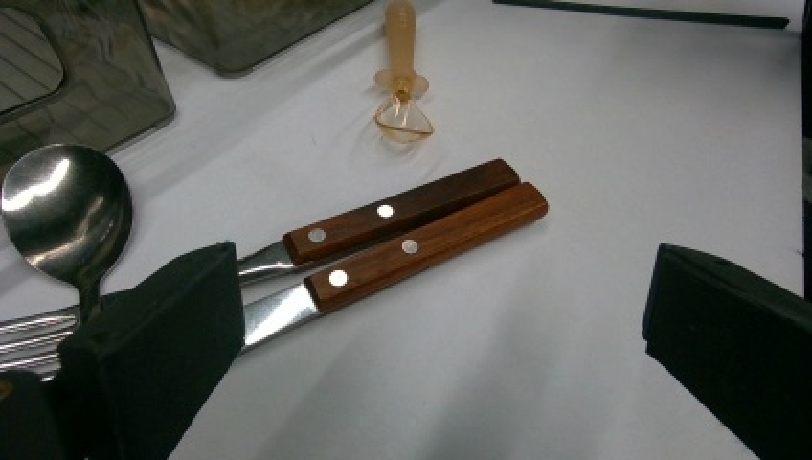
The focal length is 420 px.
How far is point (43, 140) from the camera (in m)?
0.14
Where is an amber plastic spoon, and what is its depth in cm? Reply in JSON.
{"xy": [403, 106], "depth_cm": 20.6}
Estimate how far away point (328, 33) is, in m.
0.24
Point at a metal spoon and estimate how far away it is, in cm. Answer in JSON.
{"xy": [67, 204], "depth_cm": 13.6}
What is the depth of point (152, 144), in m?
0.17
